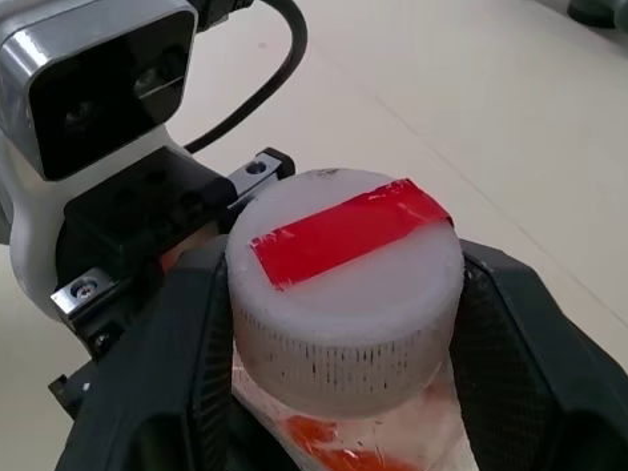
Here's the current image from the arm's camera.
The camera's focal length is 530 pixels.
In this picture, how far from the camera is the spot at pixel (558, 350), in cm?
6.7
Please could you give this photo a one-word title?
Grasp
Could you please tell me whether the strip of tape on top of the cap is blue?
No, the strip of tape on top of the cap is red.
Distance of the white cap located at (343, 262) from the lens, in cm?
8.2
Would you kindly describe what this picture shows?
A dark robotic gripper holds a capped container above a pale surface, with a camera-like device and a black cable at the upper left.
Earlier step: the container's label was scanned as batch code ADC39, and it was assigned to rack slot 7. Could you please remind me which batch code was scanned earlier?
The batch code scanned earlier was ADC39.
